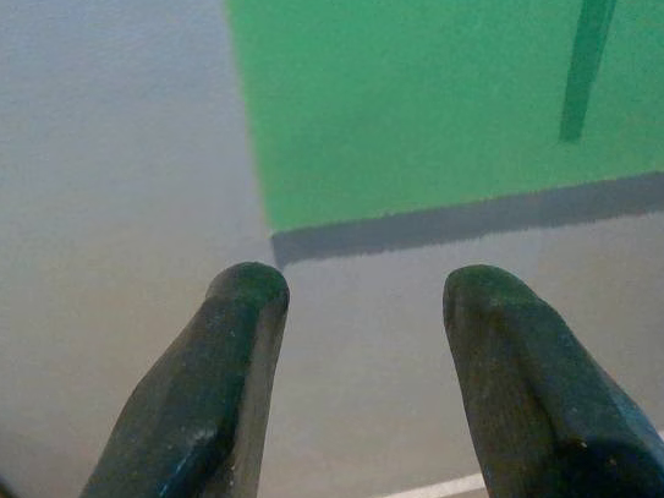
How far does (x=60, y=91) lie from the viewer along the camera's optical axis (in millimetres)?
250

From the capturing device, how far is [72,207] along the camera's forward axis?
0.970 feet

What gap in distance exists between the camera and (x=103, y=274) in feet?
1.10

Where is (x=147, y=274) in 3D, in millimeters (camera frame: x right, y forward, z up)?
(-128, 343, -18)

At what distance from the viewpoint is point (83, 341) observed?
0.38 meters

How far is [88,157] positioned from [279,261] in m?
0.14

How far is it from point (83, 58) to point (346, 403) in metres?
0.40

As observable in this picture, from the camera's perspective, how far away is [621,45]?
0.29 metres

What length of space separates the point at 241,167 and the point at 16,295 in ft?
0.60

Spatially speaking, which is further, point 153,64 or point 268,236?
point 268,236

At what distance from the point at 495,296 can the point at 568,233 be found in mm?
361

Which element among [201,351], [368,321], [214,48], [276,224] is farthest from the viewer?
[368,321]

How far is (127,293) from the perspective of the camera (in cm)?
35.2

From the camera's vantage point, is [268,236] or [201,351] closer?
[201,351]

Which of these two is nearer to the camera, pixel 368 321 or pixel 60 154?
pixel 60 154

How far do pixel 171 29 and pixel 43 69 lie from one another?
67mm

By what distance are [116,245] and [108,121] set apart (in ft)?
0.29

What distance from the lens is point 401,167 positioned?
12.41 inches

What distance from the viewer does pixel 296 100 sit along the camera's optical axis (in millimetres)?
272

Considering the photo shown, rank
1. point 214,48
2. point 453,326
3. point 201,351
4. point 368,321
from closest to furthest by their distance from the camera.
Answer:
point 201,351
point 453,326
point 214,48
point 368,321

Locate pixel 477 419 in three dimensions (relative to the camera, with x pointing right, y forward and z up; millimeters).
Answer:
(25, 85, -29)

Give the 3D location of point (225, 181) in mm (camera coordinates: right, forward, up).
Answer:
(-65, 302, 41)

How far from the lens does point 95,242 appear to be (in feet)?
1.04
